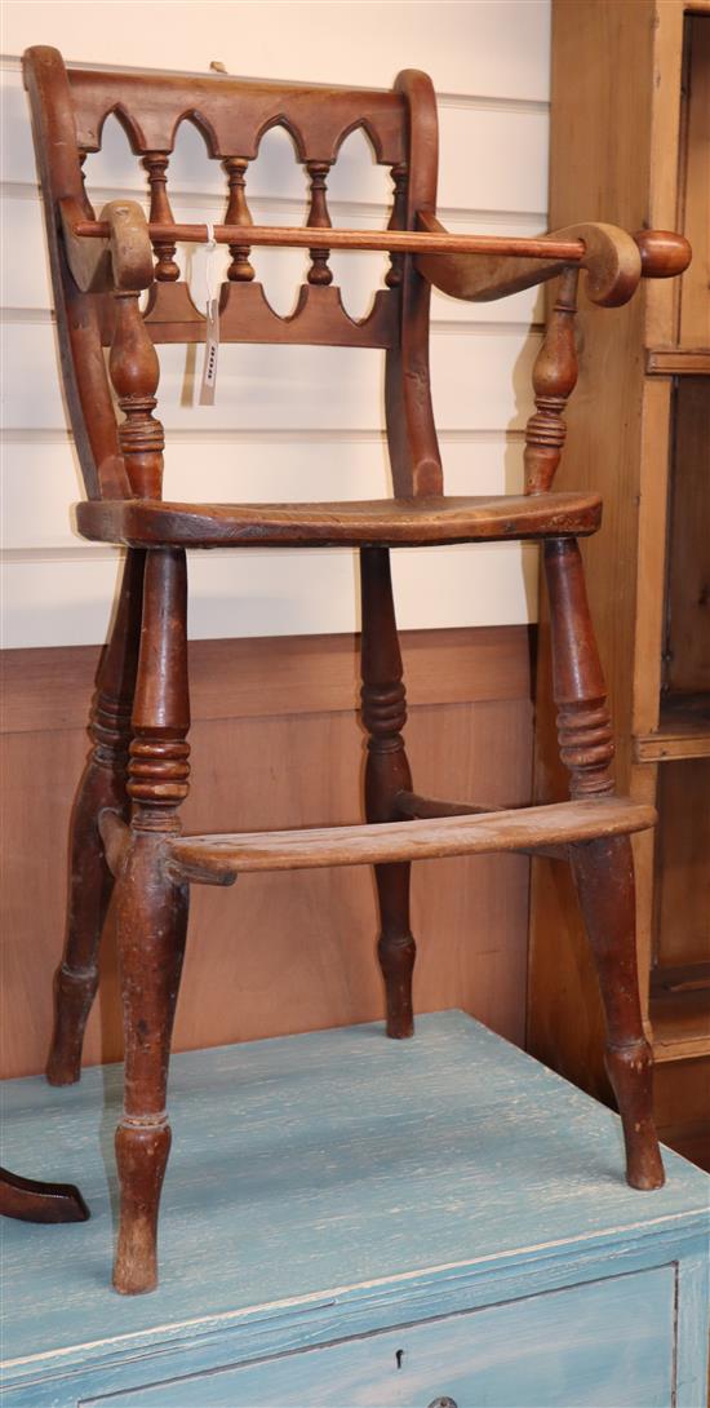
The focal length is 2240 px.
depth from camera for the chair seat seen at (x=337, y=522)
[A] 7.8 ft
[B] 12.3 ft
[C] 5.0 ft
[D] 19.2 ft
C
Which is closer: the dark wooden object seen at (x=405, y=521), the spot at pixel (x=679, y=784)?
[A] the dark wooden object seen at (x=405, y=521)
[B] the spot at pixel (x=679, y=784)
A
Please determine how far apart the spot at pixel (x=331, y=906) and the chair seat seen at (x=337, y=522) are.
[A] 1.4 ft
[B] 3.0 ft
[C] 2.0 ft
C
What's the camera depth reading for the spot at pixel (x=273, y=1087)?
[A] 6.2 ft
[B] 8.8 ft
A
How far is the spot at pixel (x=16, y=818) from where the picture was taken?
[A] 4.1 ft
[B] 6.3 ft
B
